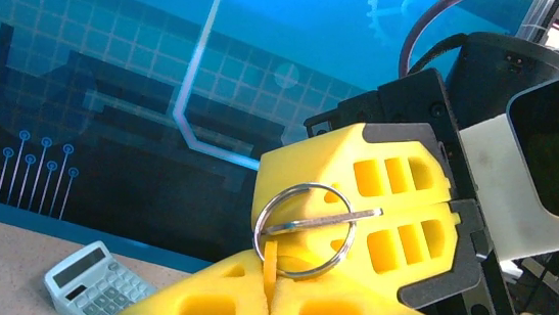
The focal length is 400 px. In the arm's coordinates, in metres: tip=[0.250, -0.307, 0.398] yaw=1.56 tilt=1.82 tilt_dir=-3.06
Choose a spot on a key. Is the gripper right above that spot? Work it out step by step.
Key: pixel (331, 220)
Spot straight below the gripper: (270, 276)
Offset right in the picture: about 0.008 m
Offset up in the picture: about -0.002 m
Picture right, in the arm's axes = (cos(yaw), sin(yaw)) = (cos(1.56), sin(1.56)) = (0.011, 1.000)
Picture up, in the arm's axes = (-sin(yaw), cos(yaw)) = (-1.000, 0.011)
Move = offset right * picture right + offset up * picture up = 0.008 * (0.011, 1.000) + (-0.002) * (-1.000, 0.011) = (0.002, 0.008) m
New position = tip + move = (0.250, -0.307) + (0.002, 0.008) = (0.252, -0.299) m
Length of the move = sqrt(0.002^2 + 0.008^2) = 0.008 m
Lined up (within 0.02 m)? 0.008 < 0.02, so yes
